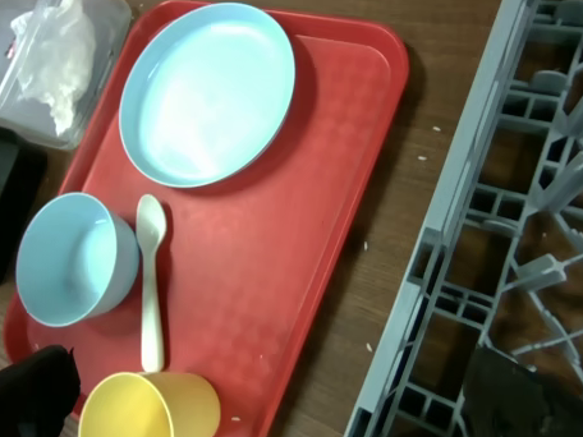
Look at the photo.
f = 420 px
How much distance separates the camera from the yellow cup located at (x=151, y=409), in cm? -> ~31.3 centimeters.
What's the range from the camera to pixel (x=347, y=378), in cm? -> ~30.5 centimeters.
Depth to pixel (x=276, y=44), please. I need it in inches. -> ~14.8 inches.
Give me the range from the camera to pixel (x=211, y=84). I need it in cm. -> ~39.6 centimeters.
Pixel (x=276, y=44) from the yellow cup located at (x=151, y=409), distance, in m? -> ~0.327 meters.
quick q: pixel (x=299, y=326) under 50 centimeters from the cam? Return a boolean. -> True
